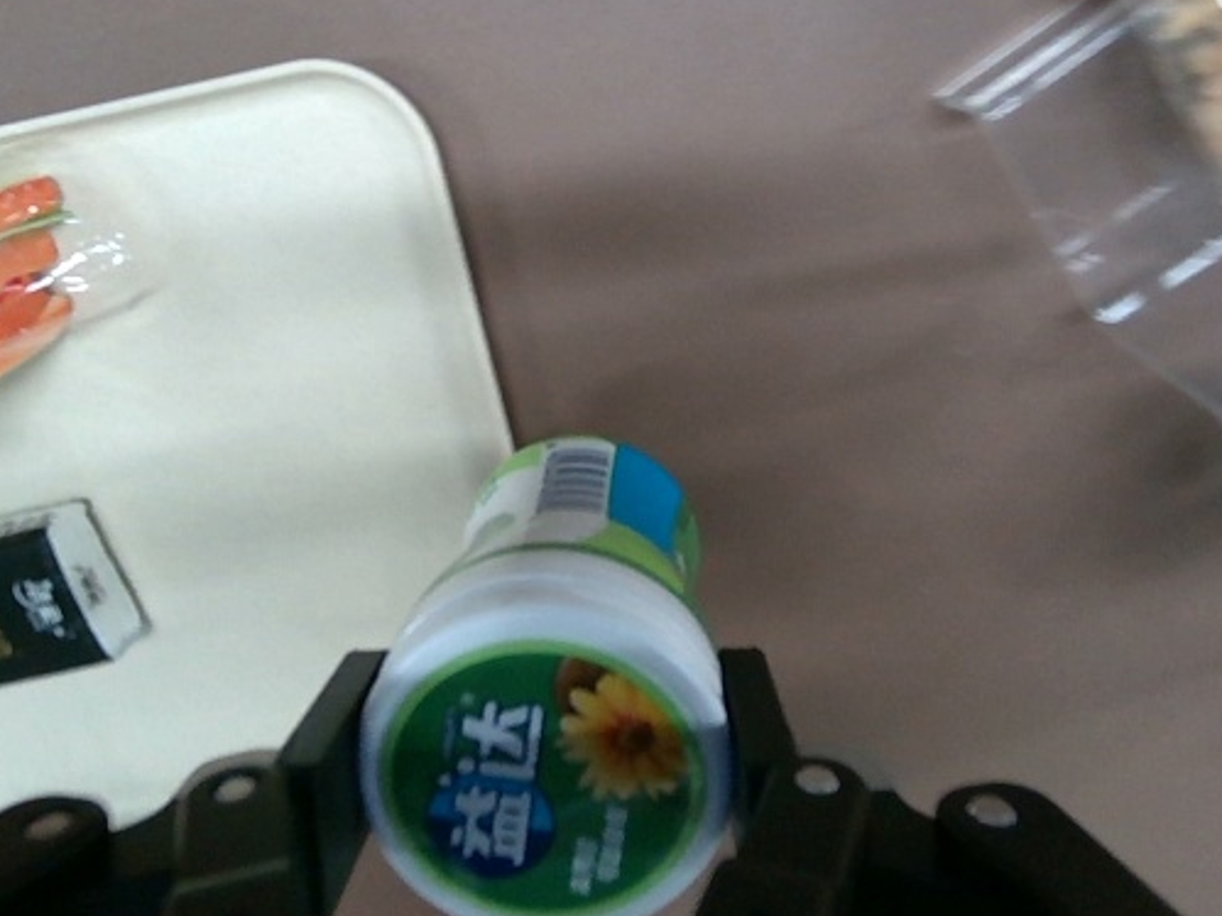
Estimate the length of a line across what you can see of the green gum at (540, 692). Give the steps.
Actual span: about 5.1 cm
Endpoints: (362, 723), (717, 663)
Span in the image = sqrt((717 - 362)^2 + (723 - 663)^2) = 360 px
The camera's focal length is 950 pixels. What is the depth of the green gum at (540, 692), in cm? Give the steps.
Distance = focal length * actual span / span in the image = 950 * 5.1 / 360 = 13.5 cm
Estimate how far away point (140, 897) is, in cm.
9.2
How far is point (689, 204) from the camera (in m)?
0.293
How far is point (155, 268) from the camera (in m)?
0.302
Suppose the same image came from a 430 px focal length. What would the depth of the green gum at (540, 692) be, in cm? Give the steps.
Distance = focal length * actual span / span in the image = 430 * 5.1 / 360 = 6.1 cm
